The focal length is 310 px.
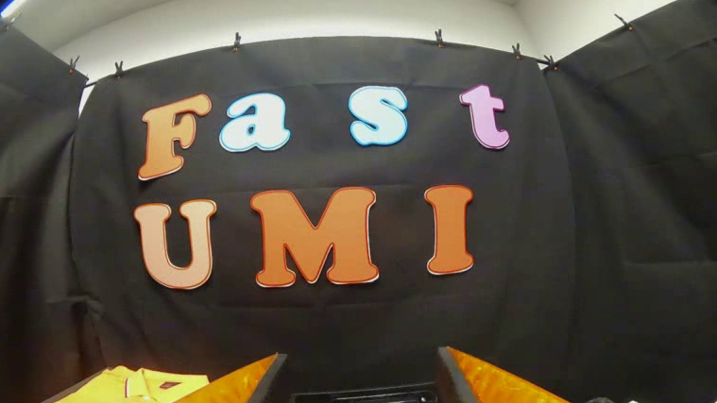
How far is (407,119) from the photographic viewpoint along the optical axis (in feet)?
3.451

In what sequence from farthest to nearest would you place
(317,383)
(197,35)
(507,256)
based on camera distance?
(197,35)
(507,256)
(317,383)

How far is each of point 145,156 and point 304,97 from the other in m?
0.646

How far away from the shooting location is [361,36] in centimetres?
113.4

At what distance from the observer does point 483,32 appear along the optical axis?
1.254 metres

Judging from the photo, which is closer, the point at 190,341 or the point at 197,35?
the point at 190,341

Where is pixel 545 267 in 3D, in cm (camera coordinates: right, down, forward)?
(70.4, 26.7, 98.7)

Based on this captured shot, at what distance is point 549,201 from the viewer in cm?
102.8

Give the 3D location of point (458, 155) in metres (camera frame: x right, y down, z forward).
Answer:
(0.347, -0.192, 1.037)

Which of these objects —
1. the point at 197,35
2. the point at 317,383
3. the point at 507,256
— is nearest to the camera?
the point at 317,383

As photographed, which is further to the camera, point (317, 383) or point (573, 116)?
point (573, 116)

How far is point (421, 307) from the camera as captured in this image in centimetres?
93.2

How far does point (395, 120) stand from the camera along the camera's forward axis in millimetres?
1047

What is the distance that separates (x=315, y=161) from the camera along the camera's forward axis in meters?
0.991

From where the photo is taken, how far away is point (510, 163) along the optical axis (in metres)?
1.054

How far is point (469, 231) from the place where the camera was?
98.8 cm

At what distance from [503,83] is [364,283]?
1079 mm

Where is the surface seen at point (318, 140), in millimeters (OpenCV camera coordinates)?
(-132, -237, 1011)

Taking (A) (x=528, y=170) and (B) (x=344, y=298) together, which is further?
(A) (x=528, y=170)

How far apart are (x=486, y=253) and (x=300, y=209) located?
0.639 meters

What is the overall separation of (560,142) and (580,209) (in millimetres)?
327

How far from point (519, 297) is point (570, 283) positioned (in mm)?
263

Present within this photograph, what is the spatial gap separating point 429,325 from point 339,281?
344 millimetres
